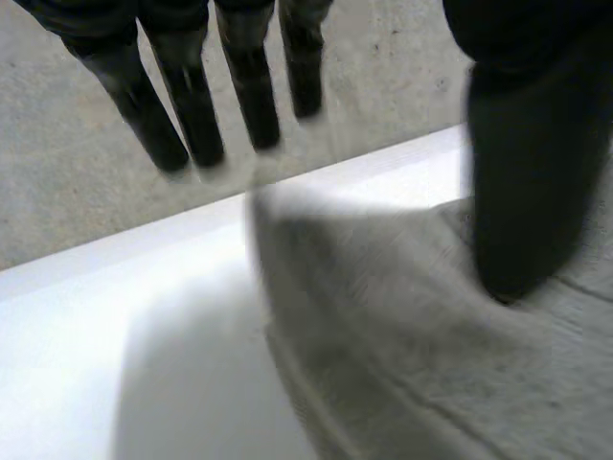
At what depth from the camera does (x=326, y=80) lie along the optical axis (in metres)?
0.555

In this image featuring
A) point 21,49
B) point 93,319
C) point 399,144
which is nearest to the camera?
point 93,319

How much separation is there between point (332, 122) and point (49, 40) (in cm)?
37.0

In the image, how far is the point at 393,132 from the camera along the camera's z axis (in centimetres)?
61.6

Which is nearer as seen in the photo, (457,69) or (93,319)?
(93,319)

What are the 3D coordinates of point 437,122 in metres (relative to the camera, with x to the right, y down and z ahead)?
(0.222, -0.190, 0.641)

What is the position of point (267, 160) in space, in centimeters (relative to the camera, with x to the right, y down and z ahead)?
(-5.8, -10.7, 55.3)

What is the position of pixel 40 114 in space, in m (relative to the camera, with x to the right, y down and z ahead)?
(-0.316, -0.141, 0.442)

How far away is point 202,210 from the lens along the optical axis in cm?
49.6

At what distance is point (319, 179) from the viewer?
19.70 inches

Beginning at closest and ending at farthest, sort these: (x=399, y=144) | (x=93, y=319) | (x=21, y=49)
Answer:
(x=93, y=319), (x=21, y=49), (x=399, y=144)

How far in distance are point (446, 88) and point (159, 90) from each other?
45.7cm

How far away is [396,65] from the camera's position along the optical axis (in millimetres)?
590

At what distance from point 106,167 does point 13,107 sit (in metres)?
0.113

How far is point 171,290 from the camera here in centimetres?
25.9

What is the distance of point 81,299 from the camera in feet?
0.921

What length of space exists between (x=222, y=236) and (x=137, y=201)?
214 mm

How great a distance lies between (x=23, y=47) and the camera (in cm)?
42.2

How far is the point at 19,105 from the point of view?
433 mm

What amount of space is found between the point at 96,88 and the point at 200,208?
191 millimetres

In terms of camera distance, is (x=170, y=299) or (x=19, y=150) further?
(x=19, y=150)

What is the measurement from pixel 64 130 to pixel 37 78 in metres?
0.062
